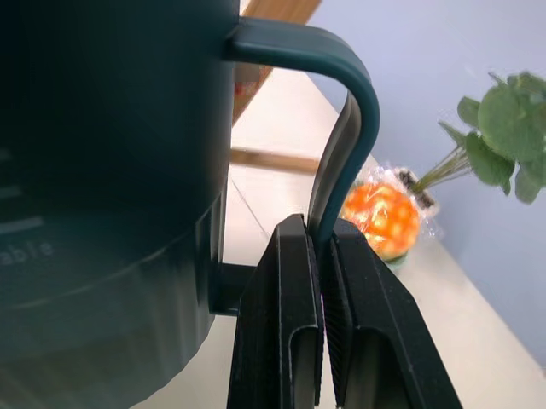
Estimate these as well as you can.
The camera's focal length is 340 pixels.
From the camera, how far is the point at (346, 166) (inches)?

about 2.6 in

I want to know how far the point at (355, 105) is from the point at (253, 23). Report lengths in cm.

about 2.4 cm

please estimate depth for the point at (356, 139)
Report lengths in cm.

about 6.3 cm

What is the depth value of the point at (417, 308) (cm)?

about 6.3 cm

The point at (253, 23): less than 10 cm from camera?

yes

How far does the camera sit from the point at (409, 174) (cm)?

about 45.4 cm

